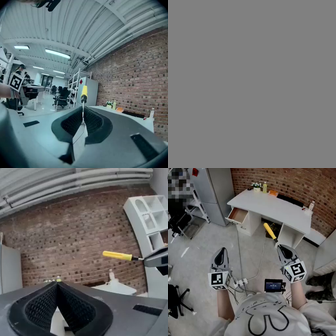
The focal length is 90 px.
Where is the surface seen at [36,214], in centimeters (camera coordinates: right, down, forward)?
(-95.1, -78.6, 148.7)

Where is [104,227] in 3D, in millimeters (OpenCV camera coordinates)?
(371, -428, 1525)

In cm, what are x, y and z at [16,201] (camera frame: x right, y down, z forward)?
(-137.8, -109.0, 125.5)

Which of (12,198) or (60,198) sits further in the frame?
(60,198)

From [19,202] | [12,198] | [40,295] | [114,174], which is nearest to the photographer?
[40,295]

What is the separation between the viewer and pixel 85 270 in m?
1.412

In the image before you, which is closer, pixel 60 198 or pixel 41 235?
pixel 41 235

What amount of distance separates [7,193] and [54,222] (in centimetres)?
146.0

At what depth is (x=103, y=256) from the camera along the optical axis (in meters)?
1.455

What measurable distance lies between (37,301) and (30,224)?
1.812 m

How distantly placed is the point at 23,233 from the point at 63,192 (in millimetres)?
1243

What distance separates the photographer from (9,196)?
1.259 meters

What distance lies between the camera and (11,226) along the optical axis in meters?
1.415

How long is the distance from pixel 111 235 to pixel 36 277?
148.8 cm

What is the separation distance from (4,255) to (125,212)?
2.204 metres

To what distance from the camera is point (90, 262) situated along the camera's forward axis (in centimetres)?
143.1

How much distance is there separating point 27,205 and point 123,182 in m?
2.344

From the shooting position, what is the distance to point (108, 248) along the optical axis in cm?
147.9

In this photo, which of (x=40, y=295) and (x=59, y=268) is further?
(x=59, y=268)

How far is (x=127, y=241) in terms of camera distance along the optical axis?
1.516 metres

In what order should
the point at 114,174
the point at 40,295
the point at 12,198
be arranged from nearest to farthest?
the point at 40,295 < the point at 12,198 < the point at 114,174

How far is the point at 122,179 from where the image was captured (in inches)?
60.52

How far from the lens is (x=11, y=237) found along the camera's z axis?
54.41 inches
